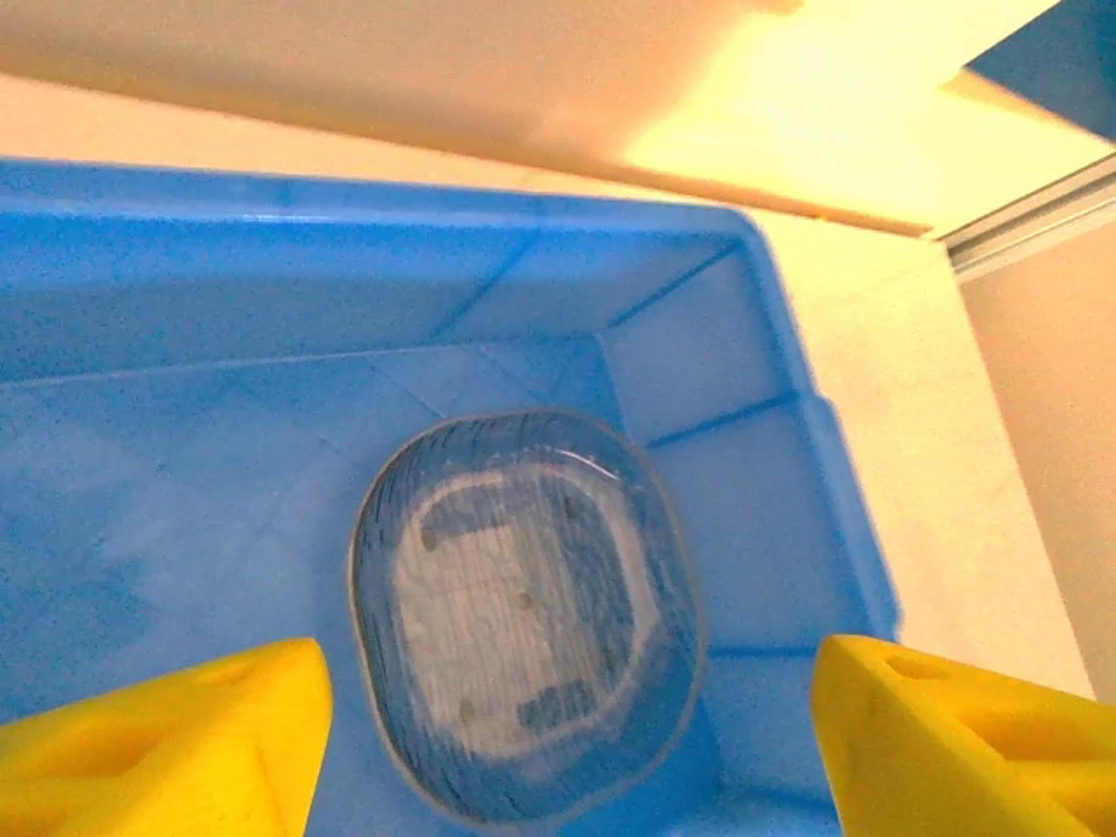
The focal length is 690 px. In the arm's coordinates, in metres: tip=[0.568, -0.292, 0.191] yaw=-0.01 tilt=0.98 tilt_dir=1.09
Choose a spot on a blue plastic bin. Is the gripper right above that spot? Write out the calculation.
Blue plastic bin: at (227, 344)
Going straight down, the gripper lands at: (288, 685)
Gap right in the picture ≈ -0.038 m
Gap up in the picture ≈ 0.101 m
Picture right, in the arm's axes = (cos(yaw), sin(yaw)) = (cos(-0.01), sin(-0.01)) = (1.000, -0.010)
Picture up, in the arm's axes = (-sin(yaw), cos(yaw)) = (0.010, 1.000)
Move = gap right × picture right + gap up × picture up = -0.038 × (1.000, -0.010) + 0.101 × (0.010, 1.000) = (-0.037, 0.101) m
New position = tip + move = (0.568, -0.292) + (-0.037, 0.101) = (0.531, -0.191) m
Length of the move = √((-0.037)² + 0.101²) = 0.108 m
Lined up (within 0.02 m)? 0.108 ≥ 0.02, so no
